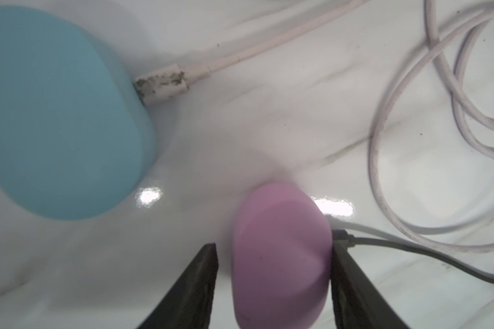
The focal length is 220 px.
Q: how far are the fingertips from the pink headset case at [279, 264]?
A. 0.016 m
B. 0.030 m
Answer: A
